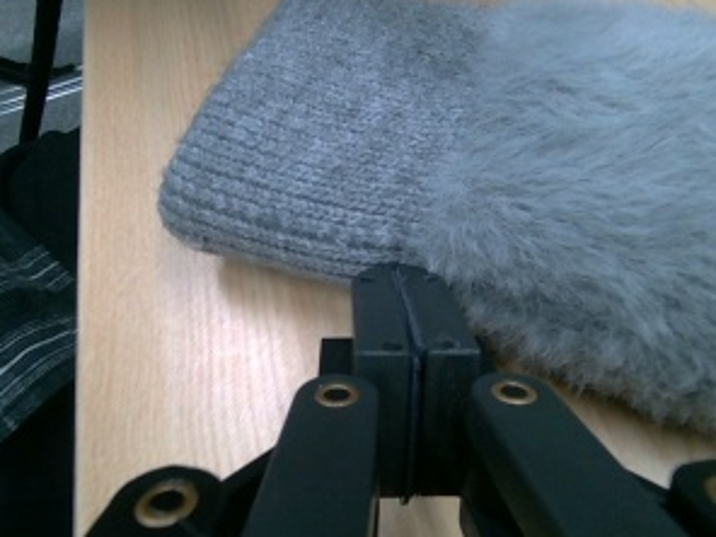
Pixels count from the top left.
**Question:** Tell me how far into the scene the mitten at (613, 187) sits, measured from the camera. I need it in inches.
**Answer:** Around 3.4 in

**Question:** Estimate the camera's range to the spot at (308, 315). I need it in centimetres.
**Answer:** Around 12.4 cm

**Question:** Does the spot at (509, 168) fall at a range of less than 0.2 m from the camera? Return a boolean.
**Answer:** True

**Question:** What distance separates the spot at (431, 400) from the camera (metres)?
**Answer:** Around 0.073 m

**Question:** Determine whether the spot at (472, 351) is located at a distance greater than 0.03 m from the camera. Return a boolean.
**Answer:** True

